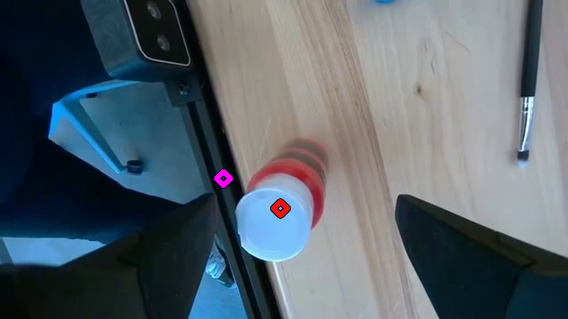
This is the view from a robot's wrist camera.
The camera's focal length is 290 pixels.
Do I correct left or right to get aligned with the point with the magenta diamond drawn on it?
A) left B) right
A
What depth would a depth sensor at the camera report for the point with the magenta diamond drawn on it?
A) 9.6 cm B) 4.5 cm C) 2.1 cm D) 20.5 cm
D
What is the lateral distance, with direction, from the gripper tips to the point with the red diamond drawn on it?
1.1 cm to the left.
